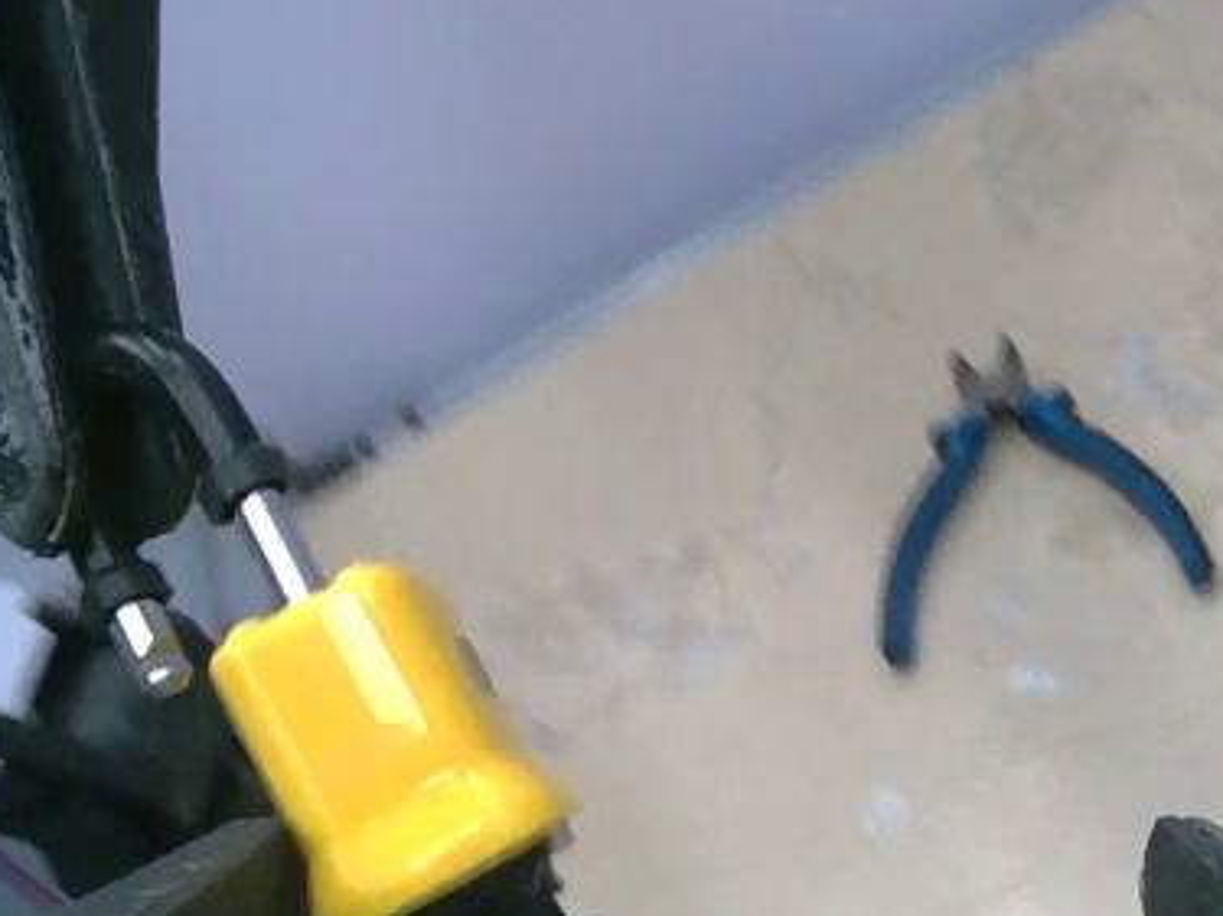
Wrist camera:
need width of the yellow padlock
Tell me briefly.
I'd say 24 mm.
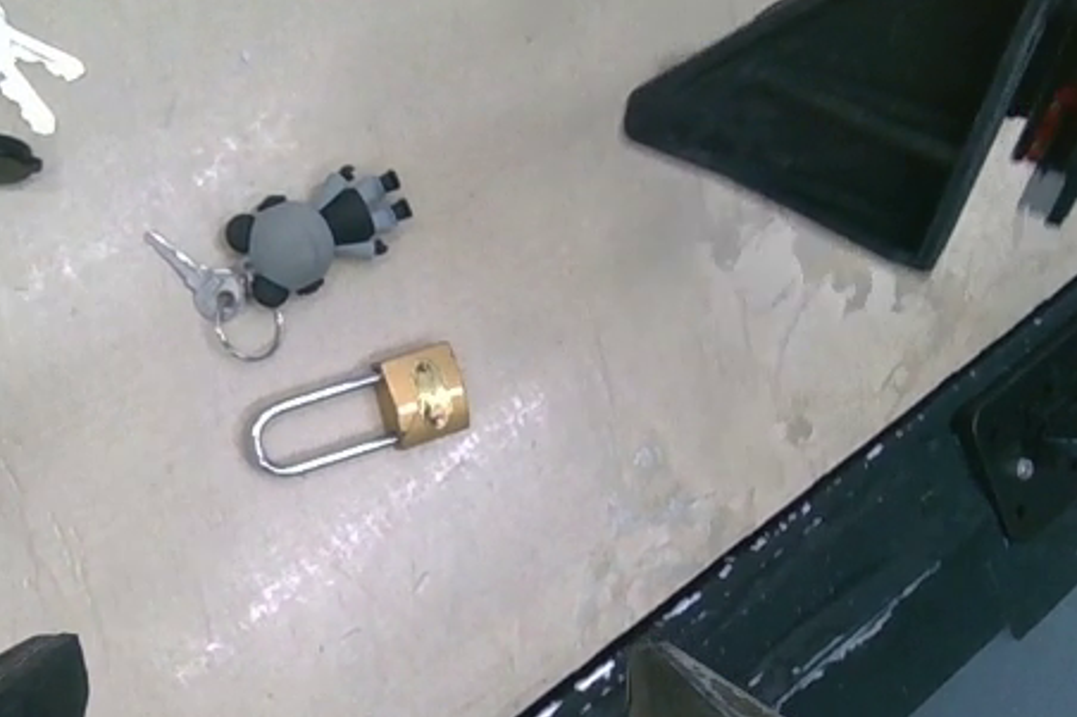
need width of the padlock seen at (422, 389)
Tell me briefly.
I'd say 25 mm.
